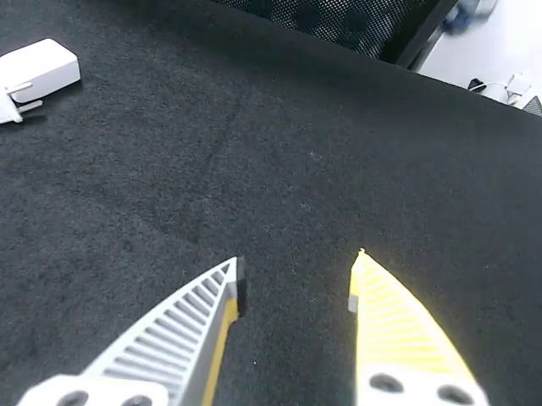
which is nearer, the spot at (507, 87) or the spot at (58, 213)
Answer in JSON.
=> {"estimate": "spot at (58, 213)"}
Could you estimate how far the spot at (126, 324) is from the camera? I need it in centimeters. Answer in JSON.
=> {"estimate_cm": 18}
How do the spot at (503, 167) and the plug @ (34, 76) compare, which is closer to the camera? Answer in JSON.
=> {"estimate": "plug @ (34, 76)"}
